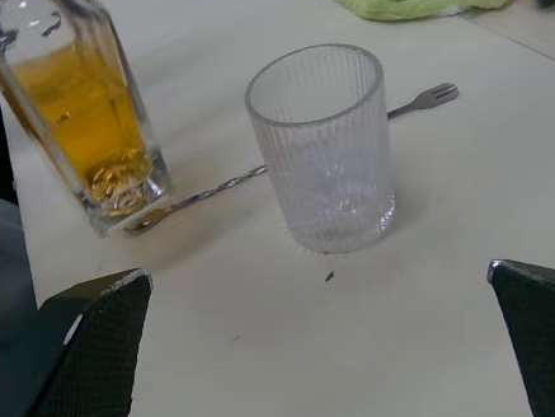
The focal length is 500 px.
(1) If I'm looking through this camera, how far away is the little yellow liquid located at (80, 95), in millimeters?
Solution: 249 mm
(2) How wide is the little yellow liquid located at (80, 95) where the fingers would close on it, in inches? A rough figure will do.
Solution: 2 in
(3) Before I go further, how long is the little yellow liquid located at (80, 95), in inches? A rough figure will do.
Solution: 3 in
